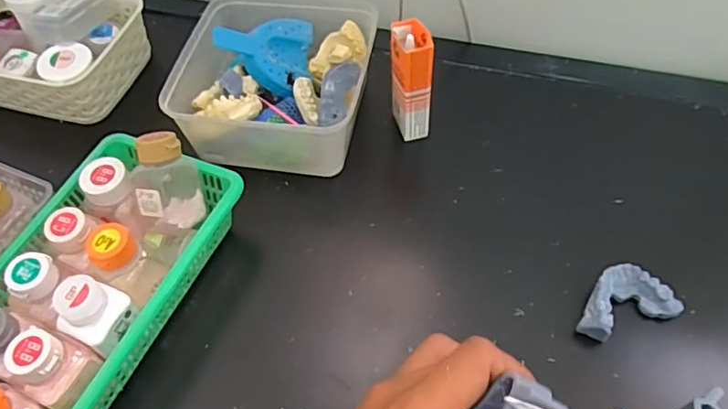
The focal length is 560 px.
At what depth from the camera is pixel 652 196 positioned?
47.0 cm

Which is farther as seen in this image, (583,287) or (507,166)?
(507,166)

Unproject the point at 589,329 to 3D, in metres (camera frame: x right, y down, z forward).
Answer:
(0.152, 0.085, 0.391)

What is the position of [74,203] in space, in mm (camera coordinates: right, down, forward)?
(-227, -1, 423)

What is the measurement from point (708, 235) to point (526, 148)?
150 millimetres

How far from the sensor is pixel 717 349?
391 mm

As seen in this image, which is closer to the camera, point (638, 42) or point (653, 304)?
point (653, 304)

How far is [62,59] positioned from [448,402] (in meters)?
0.474

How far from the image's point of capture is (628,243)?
1.460 feet

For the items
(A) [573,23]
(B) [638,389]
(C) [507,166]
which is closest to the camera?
(B) [638,389]

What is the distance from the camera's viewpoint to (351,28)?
52.0cm

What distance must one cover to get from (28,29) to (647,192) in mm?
604

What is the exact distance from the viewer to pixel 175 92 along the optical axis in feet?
1.538

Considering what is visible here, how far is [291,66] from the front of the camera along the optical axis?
520 mm

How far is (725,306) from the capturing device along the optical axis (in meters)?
0.409

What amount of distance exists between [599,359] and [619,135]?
21.1cm

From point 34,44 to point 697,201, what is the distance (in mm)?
632

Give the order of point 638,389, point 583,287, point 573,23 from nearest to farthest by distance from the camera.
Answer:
1. point 638,389
2. point 583,287
3. point 573,23

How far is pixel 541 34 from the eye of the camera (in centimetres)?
56.2

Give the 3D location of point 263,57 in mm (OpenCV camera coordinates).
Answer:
(-90, -131, 497)

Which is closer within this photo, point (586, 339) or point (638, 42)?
point (586, 339)

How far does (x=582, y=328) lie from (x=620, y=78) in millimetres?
270

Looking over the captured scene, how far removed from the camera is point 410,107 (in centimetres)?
48.0
